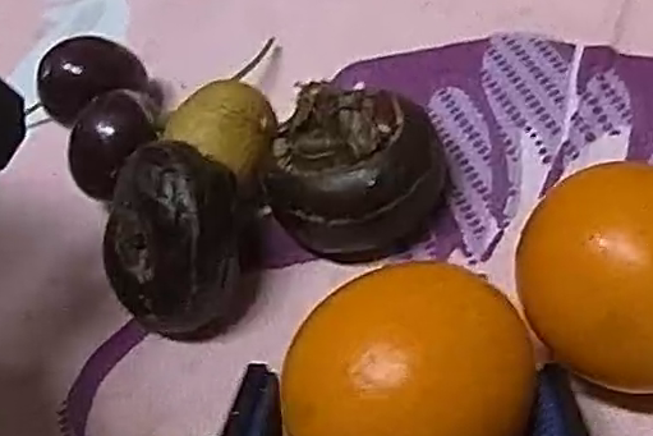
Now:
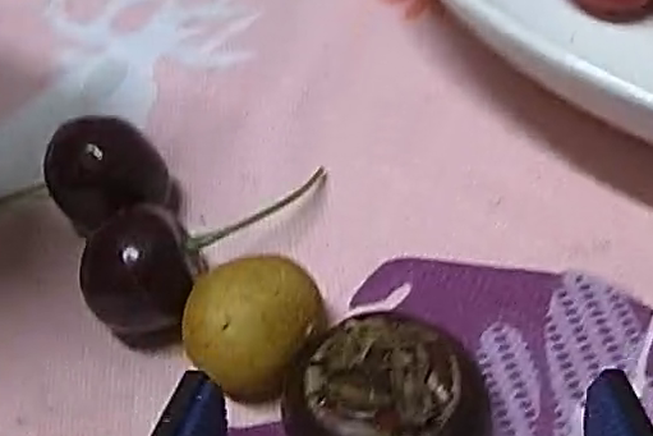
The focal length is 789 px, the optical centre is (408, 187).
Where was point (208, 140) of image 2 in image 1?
[178, 34]
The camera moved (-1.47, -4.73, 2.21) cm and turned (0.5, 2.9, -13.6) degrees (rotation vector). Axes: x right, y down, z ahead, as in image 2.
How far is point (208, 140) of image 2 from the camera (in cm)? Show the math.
Same point in image 1: (178, 34)
Lens distortion: too large to triangulate
Depth by eye ~ 19.4 cm
